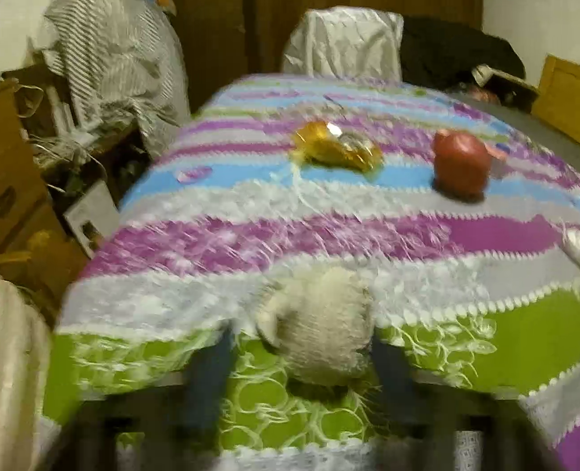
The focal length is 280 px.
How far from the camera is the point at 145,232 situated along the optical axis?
8.17 inches

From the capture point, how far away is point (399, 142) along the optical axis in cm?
39.1

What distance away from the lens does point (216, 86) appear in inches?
87.43

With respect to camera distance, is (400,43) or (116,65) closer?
(116,65)

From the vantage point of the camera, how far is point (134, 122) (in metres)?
0.983

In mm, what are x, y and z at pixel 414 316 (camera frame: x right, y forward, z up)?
(71, 140, -45)

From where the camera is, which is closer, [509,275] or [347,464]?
[347,464]

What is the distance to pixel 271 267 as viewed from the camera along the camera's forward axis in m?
0.174

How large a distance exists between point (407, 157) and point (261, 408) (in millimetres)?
348

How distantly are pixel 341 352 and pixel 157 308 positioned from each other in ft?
0.361

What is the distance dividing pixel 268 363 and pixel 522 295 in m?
0.183

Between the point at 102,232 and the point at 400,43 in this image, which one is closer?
the point at 102,232

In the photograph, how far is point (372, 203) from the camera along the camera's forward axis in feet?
0.787

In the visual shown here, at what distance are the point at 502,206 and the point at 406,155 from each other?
0.494 feet

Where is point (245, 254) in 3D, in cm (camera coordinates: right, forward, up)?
(-3.0, 18.4, -1.3)

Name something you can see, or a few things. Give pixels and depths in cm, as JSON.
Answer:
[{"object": "striped tablecloth", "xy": [499, 236], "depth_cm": 19.9}, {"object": "crumpled cream paper wad", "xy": [320, 321], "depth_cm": 10.4}, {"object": "covered chair", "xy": [342, 44], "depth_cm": 129.0}]

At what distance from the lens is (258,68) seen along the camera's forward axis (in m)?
1.830

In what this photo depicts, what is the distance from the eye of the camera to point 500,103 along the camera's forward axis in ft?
3.950
